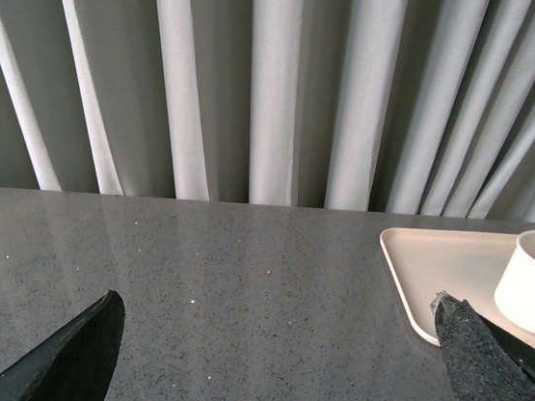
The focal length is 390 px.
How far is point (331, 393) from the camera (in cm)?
35.3
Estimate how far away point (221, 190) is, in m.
0.69
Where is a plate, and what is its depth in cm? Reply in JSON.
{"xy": [429, 261], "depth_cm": 52.9}
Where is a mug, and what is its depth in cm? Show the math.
Pixel: (523, 288)
Edge pixels: (522, 233), (522, 327)
Span in the image = 327 - 233 = 94 px
Actual span ~ 10.2 cm
Distance = focal length * actual span / span in the image = 390 * 10.2 / 94 = 42.3 cm
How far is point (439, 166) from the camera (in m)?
0.59
